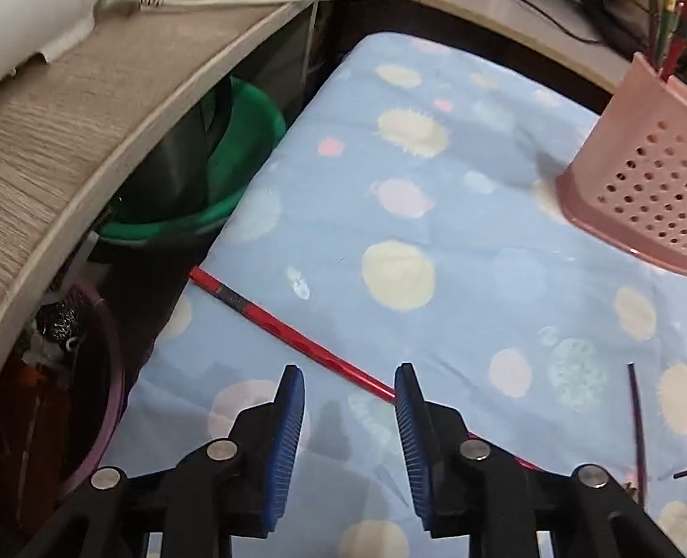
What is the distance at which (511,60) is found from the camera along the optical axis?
48.1cm

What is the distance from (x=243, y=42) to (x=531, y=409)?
30.2 centimetres

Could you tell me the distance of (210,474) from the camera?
0.225 feet

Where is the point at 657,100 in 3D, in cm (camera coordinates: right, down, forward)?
(21.0, -11.8, 18.2)

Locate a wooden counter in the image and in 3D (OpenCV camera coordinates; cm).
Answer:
[25,163], at (-16.7, -5.9, 15.1)

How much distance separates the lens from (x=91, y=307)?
374 mm

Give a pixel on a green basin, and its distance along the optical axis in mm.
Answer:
[218, 163], 563 mm

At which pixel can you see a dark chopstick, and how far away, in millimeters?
[637, 426], 205 millimeters

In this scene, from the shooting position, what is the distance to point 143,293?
466mm

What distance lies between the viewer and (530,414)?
0.666ft

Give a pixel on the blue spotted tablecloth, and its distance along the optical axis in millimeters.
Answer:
(475, 304), 234 millimeters

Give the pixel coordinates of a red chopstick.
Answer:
(284, 329)

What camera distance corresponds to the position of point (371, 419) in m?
0.19

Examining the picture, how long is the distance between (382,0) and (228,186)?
0.37 m

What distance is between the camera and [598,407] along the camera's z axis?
21.0cm

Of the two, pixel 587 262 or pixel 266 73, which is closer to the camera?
pixel 587 262

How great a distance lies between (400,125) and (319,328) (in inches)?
7.67

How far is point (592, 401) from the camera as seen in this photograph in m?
0.21

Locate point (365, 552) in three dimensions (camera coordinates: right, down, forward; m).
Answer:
(0.010, 0.130, 0.155)

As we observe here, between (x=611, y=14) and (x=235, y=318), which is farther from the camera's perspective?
(x=611, y=14)

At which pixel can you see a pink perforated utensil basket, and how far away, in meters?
(662, 176), 0.221 meters

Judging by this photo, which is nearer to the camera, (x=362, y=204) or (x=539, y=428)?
(x=539, y=428)

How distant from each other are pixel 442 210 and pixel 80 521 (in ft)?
0.87
